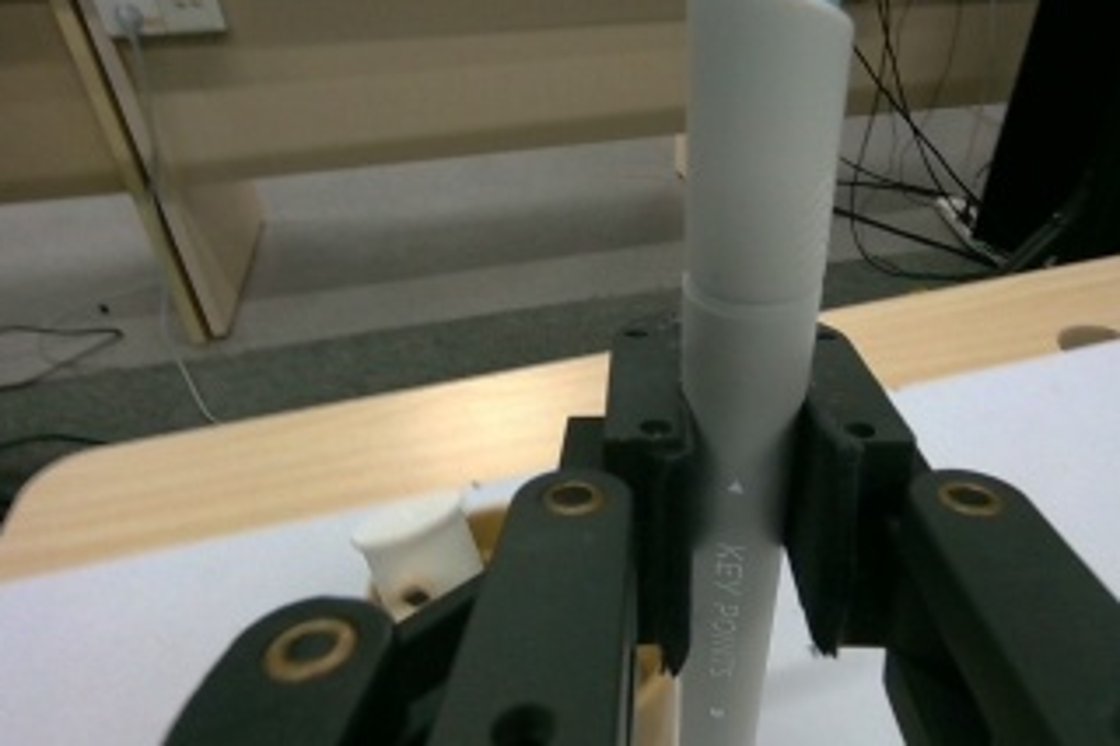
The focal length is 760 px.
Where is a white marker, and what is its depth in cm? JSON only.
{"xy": [768, 19], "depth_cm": 6.5}
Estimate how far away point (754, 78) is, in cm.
6.7
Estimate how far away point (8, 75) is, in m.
1.20
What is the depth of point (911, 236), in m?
1.87
